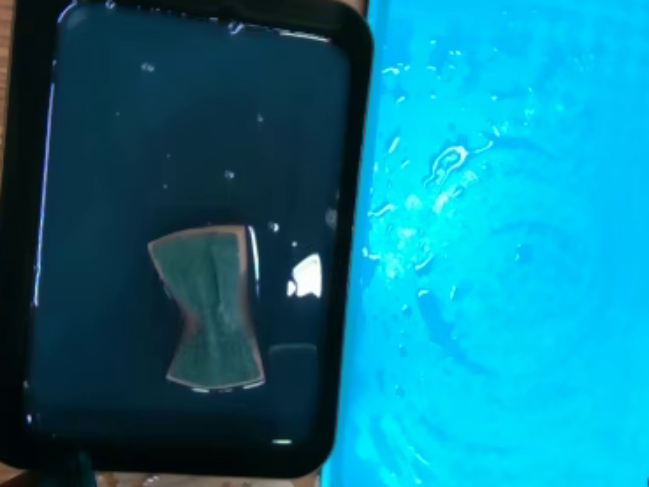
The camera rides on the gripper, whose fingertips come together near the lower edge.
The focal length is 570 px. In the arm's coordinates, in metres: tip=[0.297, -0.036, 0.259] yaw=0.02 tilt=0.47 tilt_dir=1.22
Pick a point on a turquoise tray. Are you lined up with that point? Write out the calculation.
Turquoise tray: at (581, 95)
Where the gripper would land: (296, 327)
Error right in the image ~ 0.189 m
Error up in the image ~ 0.154 m
Image right, in the arm's axes = (cos(yaw), sin(yaw)) = (cos(0.02), sin(0.02)) = (1.000, 0.020)
Image up, in the arm's axes = (-sin(yaw), cos(yaw)) = (-0.020, 1.000)
Move = error right * image right + error up * image up = 0.189 * (1.000, 0.020) + 0.154 * (-0.020, 1.000) = (0.186, 0.158) m
Target = tip + move = (0.297, -0.036) + (0.186, 0.158) = (0.483, 0.122) m
Distance to move = sqrt(0.186**2 + 0.158**2) = 0.244 m
Lined up (within 0.02 m)? 0.244 >= 0.02, so no
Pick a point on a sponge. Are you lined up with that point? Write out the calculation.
Sponge: at (199, 255)
Where the gripper would land: (296, 327)
Error right in the image ~ -0.055 m
Error up in the image ~ 0.042 m
Image right, in the arm's axes = (cos(yaw), sin(yaw)) = (cos(0.02), sin(0.02)) = (1.000, 0.020)
Image up, in the arm's axes = (-sin(yaw), cos(yaw)) = (-0.020, 1.000)
Move = error right * image right + error up * image up = -0.055 * (1.000, 0.020) + 0.042 * (-0.020, 1.000) = (-0.056, 0.041) m
Target = tip + move = (0.297, -0.036) + (-0.056, 0.041) = (0.241, 0.005) m
Distance to move = sqrt((-0.056)**2 + 0.041**2) = 0.069 m
Lined up (within 0.02 m)? 0.069 >= 0.02, so no
